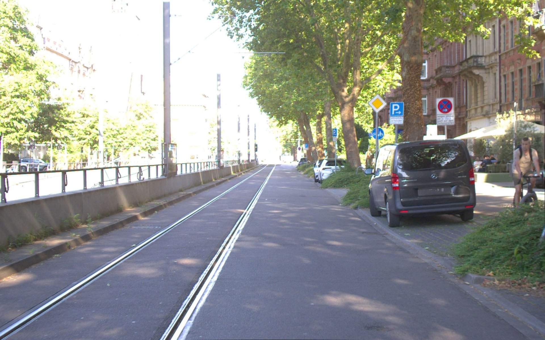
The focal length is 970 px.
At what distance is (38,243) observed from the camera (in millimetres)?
15294

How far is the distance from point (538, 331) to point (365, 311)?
1953 millimetres

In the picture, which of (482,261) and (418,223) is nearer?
(482,261)

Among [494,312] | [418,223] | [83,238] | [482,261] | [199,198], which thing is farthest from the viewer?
[199,198]

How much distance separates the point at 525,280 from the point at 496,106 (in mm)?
63159

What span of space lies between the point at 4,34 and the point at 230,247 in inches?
2602

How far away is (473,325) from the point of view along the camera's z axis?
31.7 ft

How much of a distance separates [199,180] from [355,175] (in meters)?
8.35

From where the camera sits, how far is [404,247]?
18490 mm

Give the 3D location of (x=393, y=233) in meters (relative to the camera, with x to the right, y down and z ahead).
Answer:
(2.67, 1.45, 21.12)

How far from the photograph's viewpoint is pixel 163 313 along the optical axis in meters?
10.5

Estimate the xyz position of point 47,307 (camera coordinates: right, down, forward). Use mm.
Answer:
(-2551, 1605, 11116)

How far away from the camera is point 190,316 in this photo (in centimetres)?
1030

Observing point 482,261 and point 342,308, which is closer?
point 342,308

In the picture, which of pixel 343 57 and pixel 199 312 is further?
pixel 343 57

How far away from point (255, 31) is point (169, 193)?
1887cm

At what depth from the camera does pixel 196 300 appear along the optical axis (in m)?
11.5

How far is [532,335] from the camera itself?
9278mm

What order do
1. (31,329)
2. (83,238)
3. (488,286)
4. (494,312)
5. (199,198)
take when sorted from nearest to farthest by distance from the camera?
1. (31,329)
2. (494,312)
3. (488,286)
4. (83,238)
5. (199,198)

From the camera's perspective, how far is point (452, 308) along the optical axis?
424 inches

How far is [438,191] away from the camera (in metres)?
20.7

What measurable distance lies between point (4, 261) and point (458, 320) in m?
6.51

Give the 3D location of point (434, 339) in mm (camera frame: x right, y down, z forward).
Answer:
(1507, 1588, 8954)
